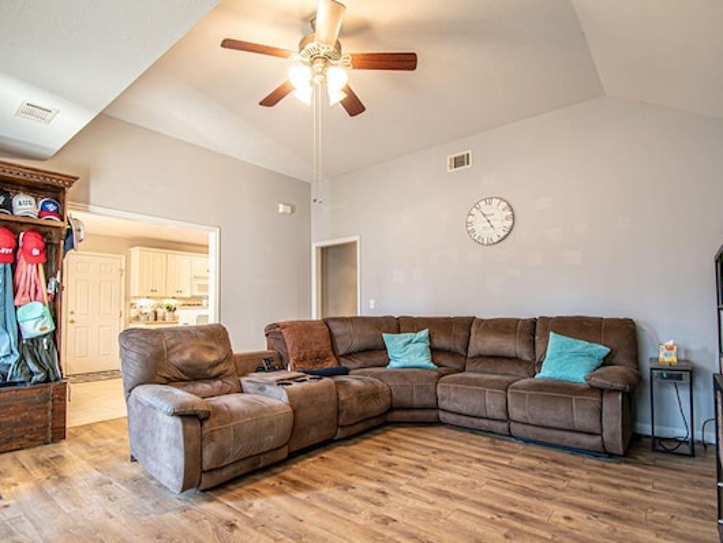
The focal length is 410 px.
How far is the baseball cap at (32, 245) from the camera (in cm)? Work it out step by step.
Edges: (32, 229), (32, 264)
Actual size ≈ 28.7 cm
Size in the image = 264 − 229 = 35 px
Distance = focal length × actual size / size in the image = 410 × 28.7 / 35 = 336.2 cm
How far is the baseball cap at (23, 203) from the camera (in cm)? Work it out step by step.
Edges: (11, 206), (37, 206)
Actual size ≈ 21.6 cm
Size in the image = 37 − 11 = 26 px
Distance = focal length × actual size / size in the image = 410 × 21.6 / 26 = 340.6 cm
